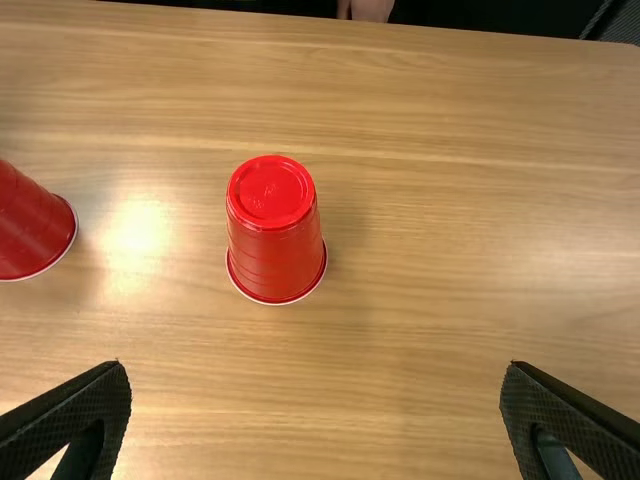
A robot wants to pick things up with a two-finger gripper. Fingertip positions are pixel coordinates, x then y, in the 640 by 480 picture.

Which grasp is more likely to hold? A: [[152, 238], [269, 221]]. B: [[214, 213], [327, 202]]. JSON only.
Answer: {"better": "B", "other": "finger_hits_object"}

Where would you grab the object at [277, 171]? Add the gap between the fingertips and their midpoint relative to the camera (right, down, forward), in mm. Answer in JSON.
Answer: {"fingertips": [[216, 229], [330, 221]], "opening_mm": 86, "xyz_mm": [-30, -13, 295]}

